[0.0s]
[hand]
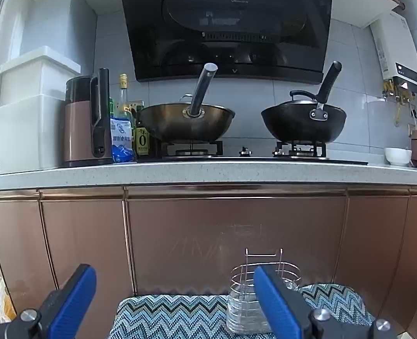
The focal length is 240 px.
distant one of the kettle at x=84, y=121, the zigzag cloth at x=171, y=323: The kettle.
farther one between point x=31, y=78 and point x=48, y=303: Point x=31, y=78.
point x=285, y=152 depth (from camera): 884 millimeters.
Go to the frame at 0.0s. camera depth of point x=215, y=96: 1106 millimeters.
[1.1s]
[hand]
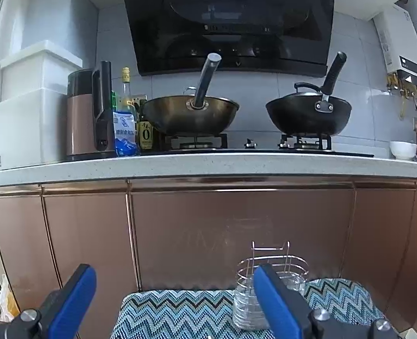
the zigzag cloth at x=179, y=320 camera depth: 430 millimeters.
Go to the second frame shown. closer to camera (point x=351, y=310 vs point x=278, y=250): Point x=351, y=310.
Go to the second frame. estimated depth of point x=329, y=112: 662 millimeters.
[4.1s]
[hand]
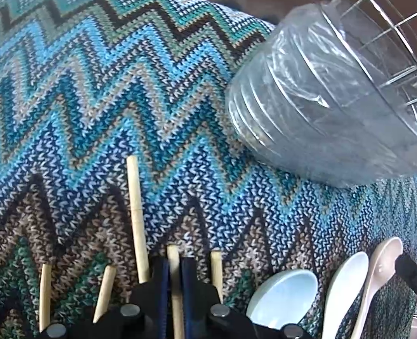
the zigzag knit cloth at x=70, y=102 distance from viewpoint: 116 millimeters.
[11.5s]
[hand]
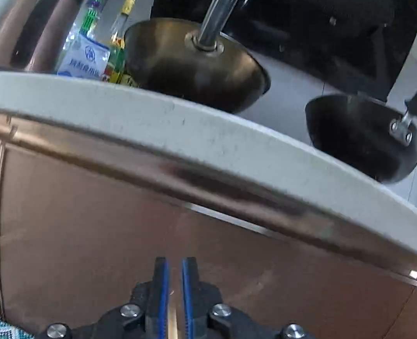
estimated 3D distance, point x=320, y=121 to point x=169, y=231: 426 millimeters.
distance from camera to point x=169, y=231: 203 millimeters.
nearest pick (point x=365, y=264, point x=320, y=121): Point x=365, y=264.
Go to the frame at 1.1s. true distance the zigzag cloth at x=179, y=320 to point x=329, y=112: 704 millimeters.
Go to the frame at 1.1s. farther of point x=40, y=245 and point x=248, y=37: Point x=248, y=37.
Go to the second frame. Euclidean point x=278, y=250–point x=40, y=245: 668 millimeters.
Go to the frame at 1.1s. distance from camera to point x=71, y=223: 538 millimeters.
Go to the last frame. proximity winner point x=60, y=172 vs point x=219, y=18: Point x=60, y=172.
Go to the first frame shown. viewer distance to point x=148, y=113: 731 millimeters.
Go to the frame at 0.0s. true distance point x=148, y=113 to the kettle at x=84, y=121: 219 millimeters.
